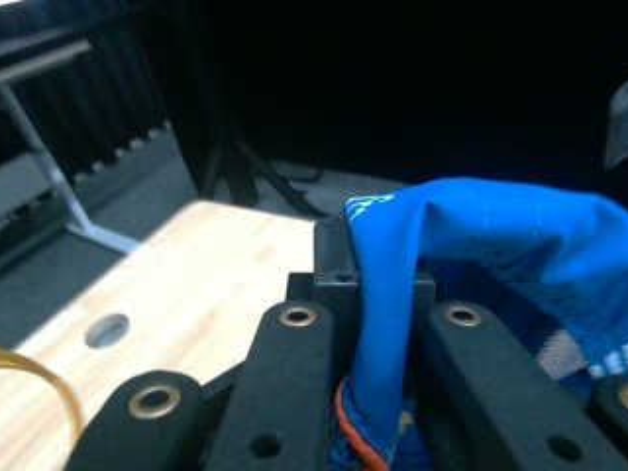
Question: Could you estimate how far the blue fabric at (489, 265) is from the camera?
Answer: 94 millimeters

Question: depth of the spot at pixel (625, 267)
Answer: 86 millimeters

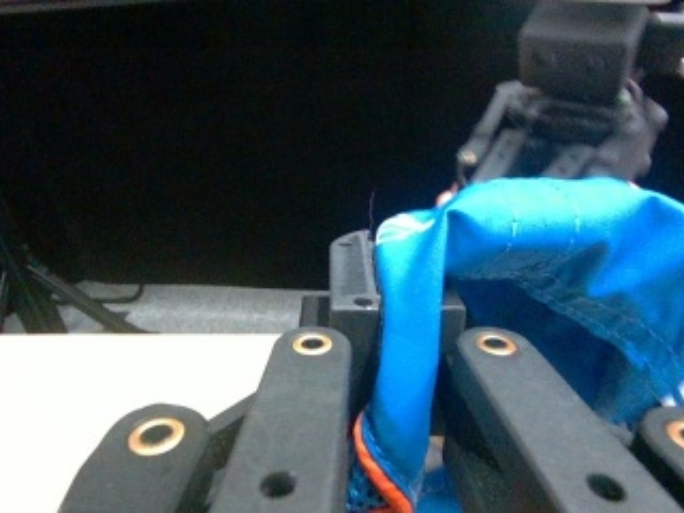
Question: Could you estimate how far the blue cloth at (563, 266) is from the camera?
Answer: 92 millimeters

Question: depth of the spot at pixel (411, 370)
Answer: 79 millimeters

